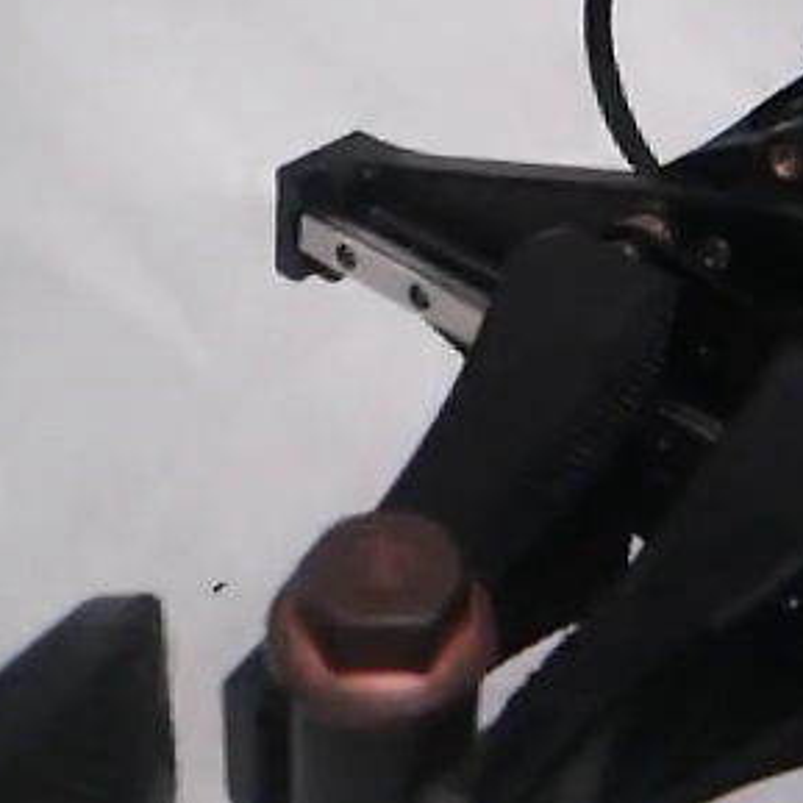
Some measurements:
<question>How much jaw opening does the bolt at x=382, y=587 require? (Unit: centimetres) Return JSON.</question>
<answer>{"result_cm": 1.5}</answer>
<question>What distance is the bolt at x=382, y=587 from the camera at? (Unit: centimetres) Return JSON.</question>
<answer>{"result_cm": 11.3}</answer>
